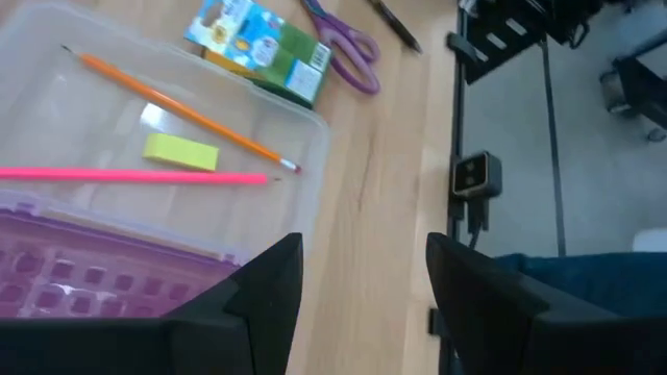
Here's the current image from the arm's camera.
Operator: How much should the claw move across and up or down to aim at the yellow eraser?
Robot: 13.1 centimetres to the left, 0.0 centimetres up
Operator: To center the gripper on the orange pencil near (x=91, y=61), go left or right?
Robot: Left
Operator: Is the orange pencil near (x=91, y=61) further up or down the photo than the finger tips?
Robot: Up
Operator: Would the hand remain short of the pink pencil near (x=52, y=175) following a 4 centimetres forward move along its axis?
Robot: Yes
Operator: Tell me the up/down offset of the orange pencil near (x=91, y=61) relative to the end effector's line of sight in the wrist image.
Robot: 6.0 centimetres up
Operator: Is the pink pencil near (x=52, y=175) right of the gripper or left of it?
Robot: Left
